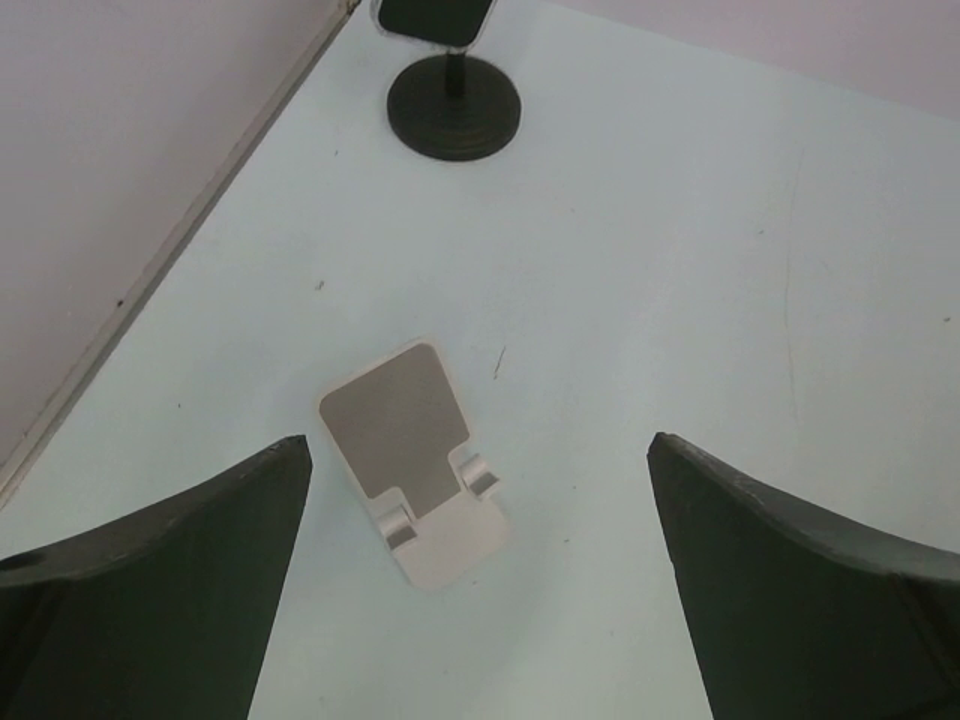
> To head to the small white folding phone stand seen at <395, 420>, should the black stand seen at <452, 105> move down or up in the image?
down
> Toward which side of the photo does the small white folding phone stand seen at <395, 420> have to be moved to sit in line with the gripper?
right
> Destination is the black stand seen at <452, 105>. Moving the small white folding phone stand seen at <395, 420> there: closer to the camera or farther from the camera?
farther
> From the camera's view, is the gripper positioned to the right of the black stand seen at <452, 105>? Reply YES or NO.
YES
